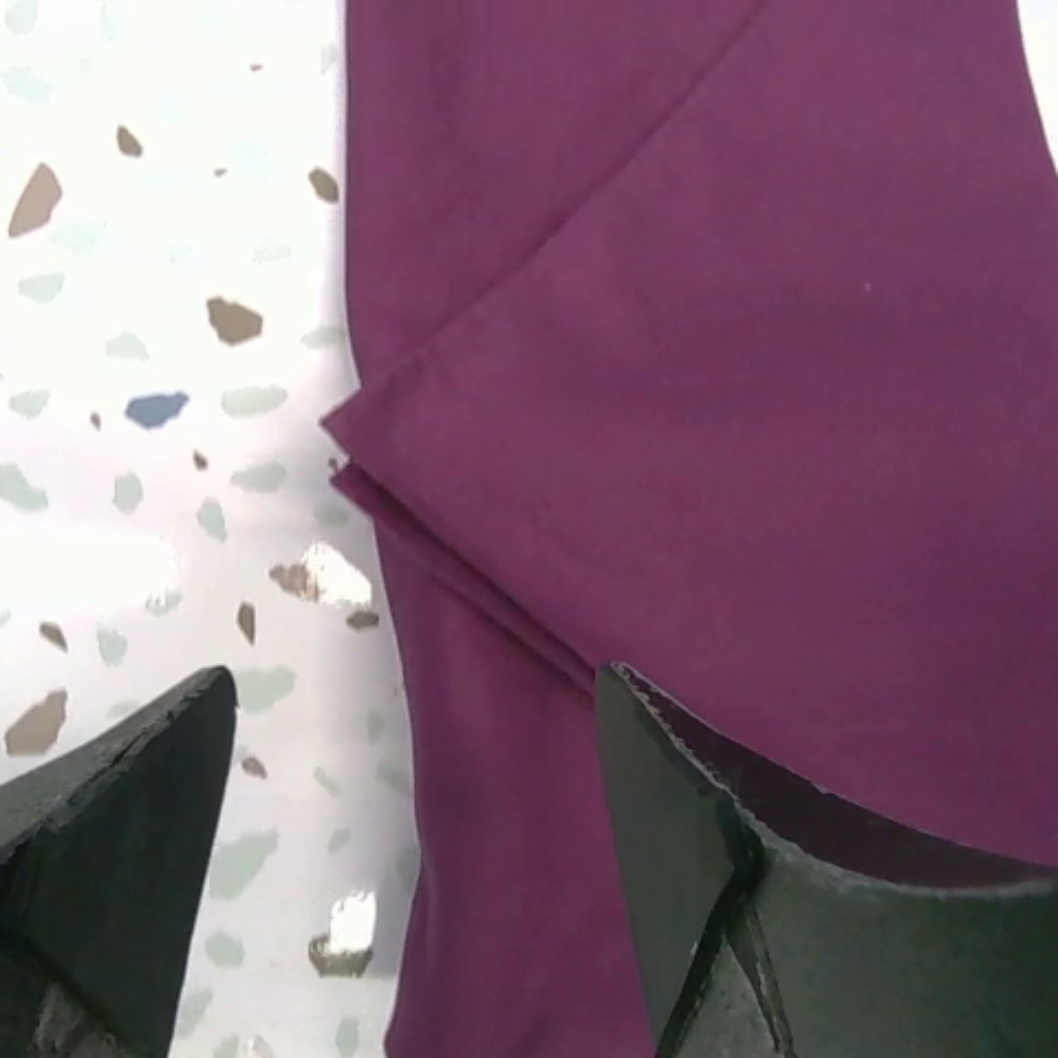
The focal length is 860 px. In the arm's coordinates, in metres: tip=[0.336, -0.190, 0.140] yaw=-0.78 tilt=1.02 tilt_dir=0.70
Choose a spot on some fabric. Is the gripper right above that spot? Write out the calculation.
Fabric: at (730, 408)
Where the gripper would land: (370, 681)
Error right in the image ≈ 0.122 m
Error up in the image ≈ 0.094 m
Image right, in the arm's axes = (cos(yaw), sin(yaw)) = (cos(-0.78), sin(-0.78)) = (0.711, -0.703)
Image up, in the arm's axes = (-sin(yaw), cos(yaw)) = (0.703, 0.711)
Move = error right × image right + error up × image up = 0.122 × (0.711, -0.703) + 0.094 × (0.703, 0.711) = (0.153, -0.019) m
New position = tip + move = (0.336, -0.190) + (0.153, -0.019) = (0.489, -0.209) m
Length of the move = √(0.153² + (-0.019)²) = 0.154 m
Lined up (within 0.02 m)? 0.154 ≥ 0.02, so no
